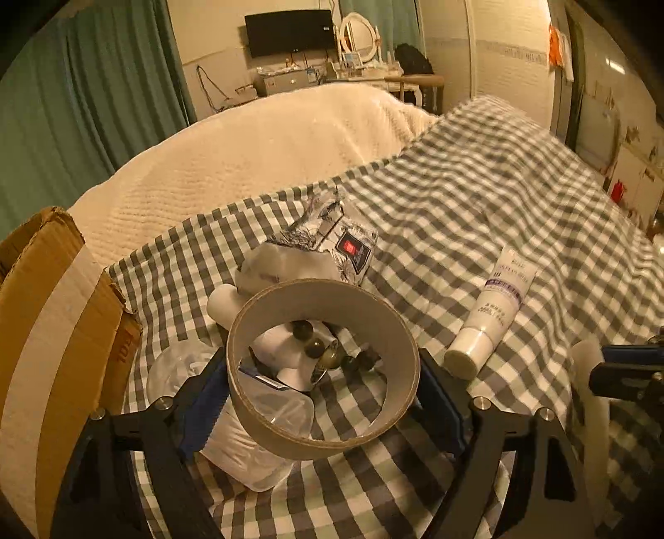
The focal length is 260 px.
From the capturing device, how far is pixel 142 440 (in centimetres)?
5.1

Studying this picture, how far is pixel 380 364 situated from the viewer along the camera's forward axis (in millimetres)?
134

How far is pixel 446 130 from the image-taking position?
0.265 meters

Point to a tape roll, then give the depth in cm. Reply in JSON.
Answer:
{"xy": [390, 344], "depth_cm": 12.3}

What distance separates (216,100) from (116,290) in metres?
2.083

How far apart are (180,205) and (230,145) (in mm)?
133

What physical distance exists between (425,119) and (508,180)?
296mm

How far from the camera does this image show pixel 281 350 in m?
0.142

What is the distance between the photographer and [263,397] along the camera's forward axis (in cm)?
12.6

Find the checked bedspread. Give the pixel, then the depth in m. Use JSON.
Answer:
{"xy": [477, 199], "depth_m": 0.200}

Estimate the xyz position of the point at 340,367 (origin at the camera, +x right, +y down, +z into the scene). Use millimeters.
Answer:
(11, 49, 145)

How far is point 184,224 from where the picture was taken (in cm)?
24.6

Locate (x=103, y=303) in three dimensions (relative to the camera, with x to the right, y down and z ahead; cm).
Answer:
(-17.0, 1.5, 14.4)

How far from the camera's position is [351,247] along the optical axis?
0.183 meters

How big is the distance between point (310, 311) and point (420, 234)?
123 millimetres

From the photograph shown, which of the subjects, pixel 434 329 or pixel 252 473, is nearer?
pixel 252 473

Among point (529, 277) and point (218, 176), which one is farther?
point (218, 176)

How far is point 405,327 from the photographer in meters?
0.114

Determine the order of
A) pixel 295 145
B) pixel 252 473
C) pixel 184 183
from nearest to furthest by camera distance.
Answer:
1. pixel 252 473
2. pixel 184 183
3. pixel 295 145
